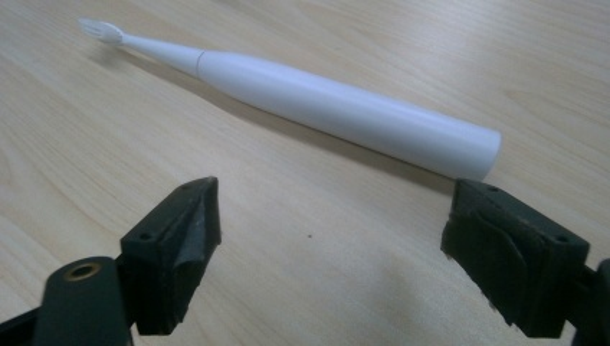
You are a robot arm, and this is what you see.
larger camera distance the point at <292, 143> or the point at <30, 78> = point at <30, 78>
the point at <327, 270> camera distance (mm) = 131
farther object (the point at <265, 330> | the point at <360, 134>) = point at <360, 134>
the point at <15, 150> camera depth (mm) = 162
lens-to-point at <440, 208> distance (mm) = 143
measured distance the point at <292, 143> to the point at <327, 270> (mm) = 65
